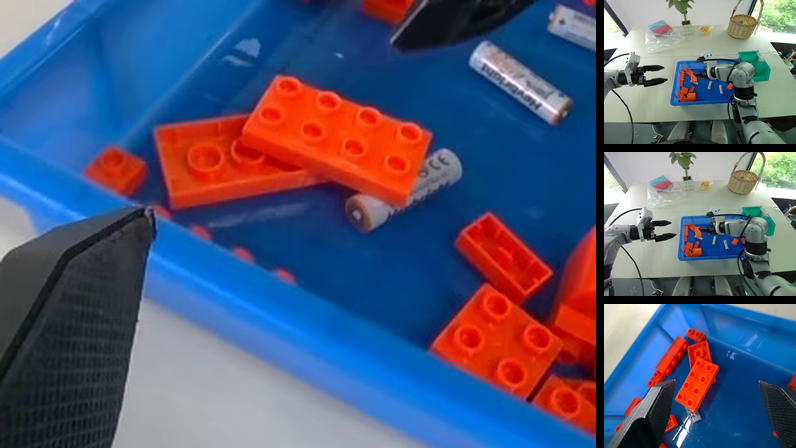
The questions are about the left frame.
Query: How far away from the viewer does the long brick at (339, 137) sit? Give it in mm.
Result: The long brick at (339, 137) appears at a camera distance of 234 mm.
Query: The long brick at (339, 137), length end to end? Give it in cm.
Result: The maximum extent of the long brick at (339, 137) is roughly 5.6 cm.
